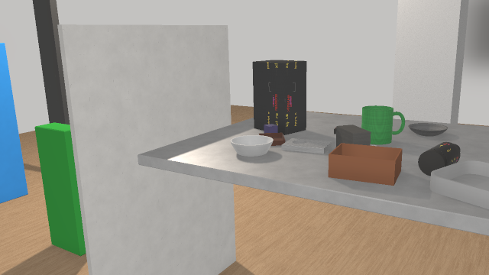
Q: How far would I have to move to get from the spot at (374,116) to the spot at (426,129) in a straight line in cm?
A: 26
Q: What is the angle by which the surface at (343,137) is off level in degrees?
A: 90
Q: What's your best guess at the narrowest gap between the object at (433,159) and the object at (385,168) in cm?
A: 3
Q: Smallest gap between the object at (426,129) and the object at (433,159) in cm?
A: 22
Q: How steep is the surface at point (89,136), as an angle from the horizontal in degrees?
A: 90
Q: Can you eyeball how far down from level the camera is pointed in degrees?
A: 14
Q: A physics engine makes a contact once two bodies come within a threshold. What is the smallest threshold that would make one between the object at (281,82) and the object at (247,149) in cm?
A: 16
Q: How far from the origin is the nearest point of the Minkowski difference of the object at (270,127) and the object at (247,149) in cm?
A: 13
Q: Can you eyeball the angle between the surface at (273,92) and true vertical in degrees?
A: 0
